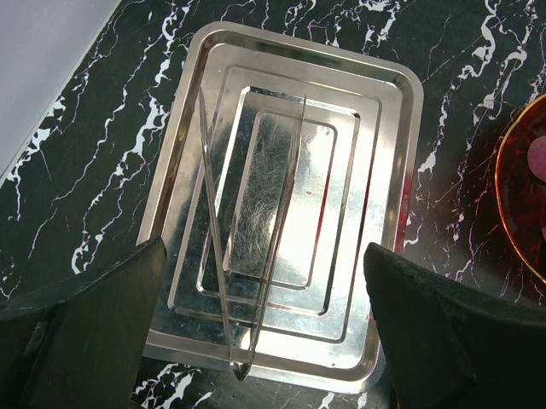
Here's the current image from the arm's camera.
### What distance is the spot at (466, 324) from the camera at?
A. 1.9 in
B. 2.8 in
B.

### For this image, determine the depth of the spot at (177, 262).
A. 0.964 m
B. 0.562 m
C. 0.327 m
C.

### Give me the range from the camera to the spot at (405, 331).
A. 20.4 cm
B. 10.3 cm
B.

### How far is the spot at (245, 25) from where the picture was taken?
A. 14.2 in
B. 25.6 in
A.

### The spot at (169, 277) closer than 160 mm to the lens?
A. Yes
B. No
B.

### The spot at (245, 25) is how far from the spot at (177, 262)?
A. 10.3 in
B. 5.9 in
A.

